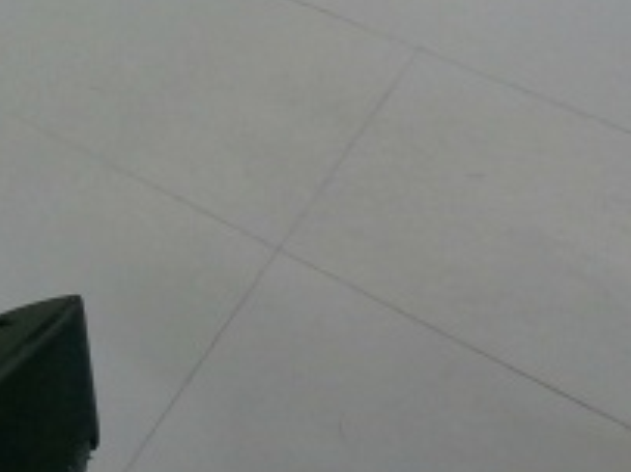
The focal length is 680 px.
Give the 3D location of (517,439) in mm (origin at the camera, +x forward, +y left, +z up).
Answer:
(176, -55, -55)

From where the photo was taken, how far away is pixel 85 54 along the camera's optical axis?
0.256 m

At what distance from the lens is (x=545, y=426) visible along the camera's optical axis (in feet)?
0.580

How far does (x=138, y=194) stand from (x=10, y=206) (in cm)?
4.2

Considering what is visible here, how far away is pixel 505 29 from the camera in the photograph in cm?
24.6

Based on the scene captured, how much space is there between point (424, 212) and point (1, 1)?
0.186 metres

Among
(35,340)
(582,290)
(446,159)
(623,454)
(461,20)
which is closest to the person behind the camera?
(35,340)

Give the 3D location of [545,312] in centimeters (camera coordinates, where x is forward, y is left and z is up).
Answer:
(19.3, -6.7, -2.2)

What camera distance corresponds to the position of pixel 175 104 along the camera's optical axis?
0.241 metres

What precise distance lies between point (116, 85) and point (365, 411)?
14.6 cm

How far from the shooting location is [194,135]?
0.234 metres

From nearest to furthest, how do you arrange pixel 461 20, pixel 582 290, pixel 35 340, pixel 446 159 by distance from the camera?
pixel 35 340 → pixel 582 290 → pixel 446 159 → pixel 461 20

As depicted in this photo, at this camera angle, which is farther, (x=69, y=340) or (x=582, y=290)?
(x=582, y=290)

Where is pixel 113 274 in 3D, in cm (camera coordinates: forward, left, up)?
(21.0, 6.2, -1.2)

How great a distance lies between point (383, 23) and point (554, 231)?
10.2cm

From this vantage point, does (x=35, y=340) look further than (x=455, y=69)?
No

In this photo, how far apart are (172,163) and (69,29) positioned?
76 mm

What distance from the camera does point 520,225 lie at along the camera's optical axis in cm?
20.7

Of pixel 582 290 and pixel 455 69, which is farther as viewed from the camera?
pixel 455 69

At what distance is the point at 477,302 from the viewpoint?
0.643 ft

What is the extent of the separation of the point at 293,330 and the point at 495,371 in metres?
0.059

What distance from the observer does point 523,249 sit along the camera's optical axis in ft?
0.666

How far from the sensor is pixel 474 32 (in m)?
0.247
